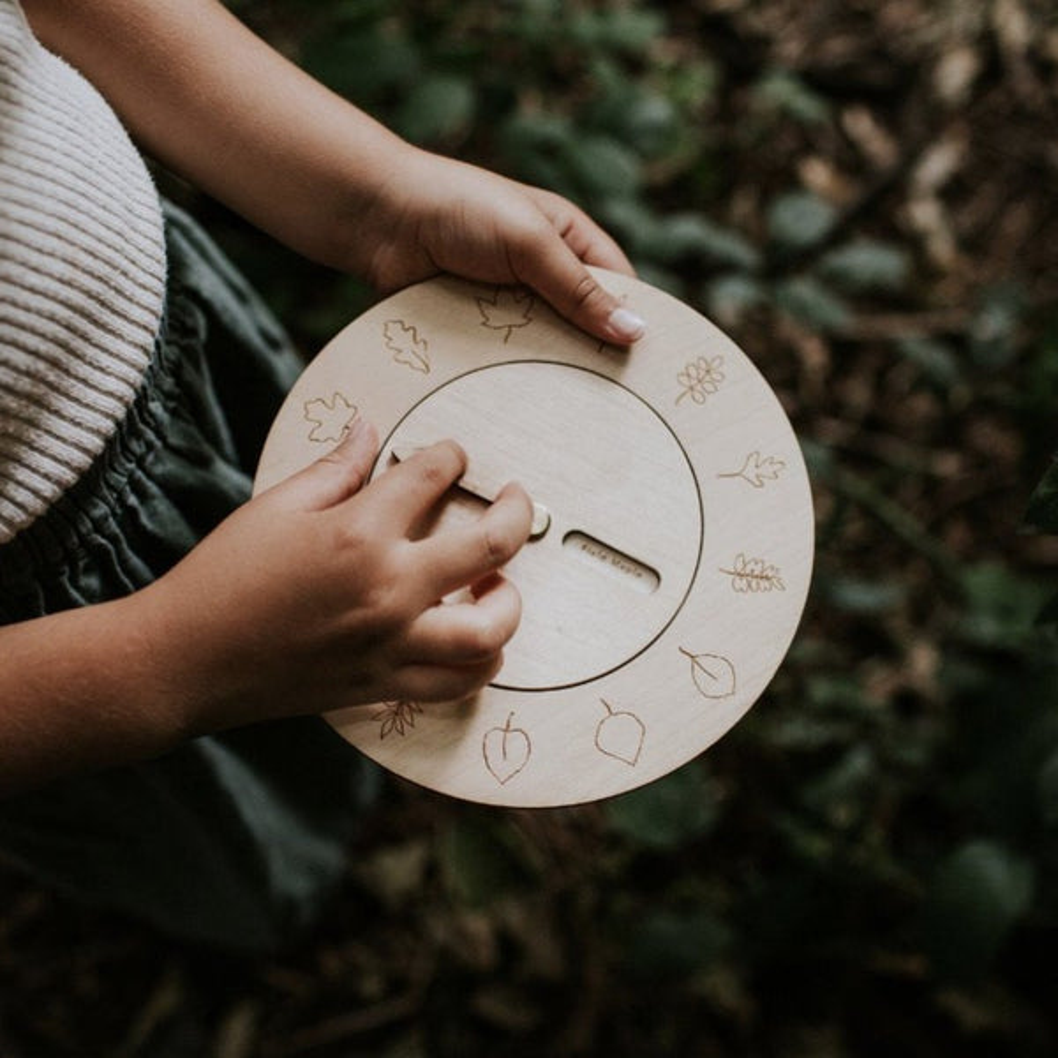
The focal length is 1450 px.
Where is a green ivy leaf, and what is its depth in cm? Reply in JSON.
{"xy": [976, 907], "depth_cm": 62.3}
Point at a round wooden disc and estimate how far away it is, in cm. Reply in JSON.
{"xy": [605, 540], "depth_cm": 44.2}
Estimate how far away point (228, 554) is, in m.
0.411
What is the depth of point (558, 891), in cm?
76.2
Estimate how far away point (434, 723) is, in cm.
42.7
